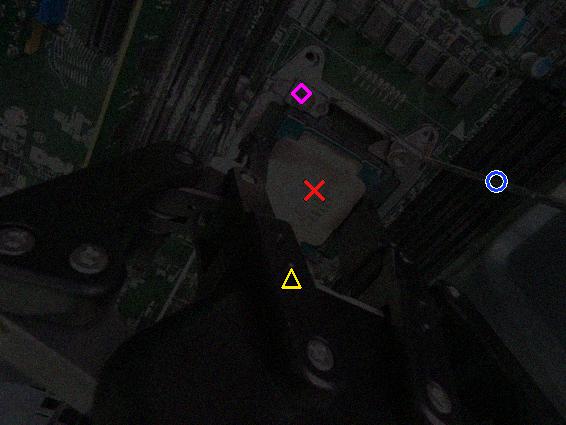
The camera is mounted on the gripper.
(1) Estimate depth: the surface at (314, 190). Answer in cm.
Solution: 14.8 cm
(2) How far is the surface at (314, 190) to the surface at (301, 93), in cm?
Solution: 4.0 cm
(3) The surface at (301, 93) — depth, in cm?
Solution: 13.1 cm
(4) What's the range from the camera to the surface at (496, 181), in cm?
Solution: 11.1 cm
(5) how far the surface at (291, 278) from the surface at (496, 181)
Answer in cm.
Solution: 7.8 cm
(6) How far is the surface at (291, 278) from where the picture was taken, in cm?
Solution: 7.8 cm
